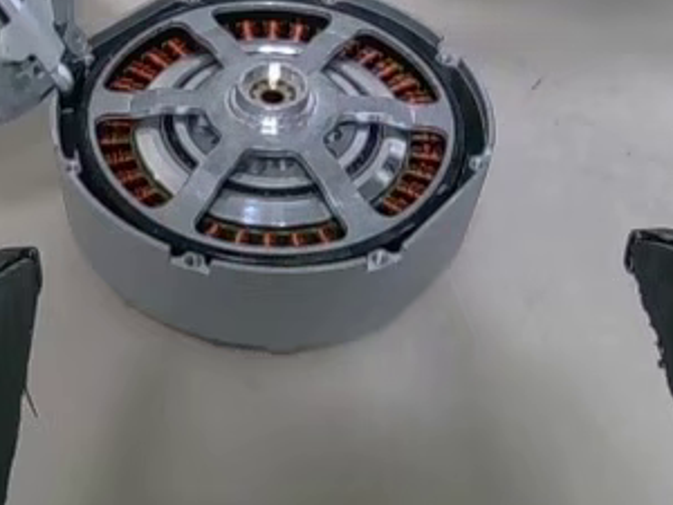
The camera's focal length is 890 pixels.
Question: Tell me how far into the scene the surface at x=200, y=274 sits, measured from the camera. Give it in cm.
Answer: 15.4

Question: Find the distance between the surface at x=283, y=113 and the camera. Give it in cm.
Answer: 17.9

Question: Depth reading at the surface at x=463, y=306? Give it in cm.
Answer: 18.3

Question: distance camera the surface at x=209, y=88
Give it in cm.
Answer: 18.2

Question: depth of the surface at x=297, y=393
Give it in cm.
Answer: 16.5

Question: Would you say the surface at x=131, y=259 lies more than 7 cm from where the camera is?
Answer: yep

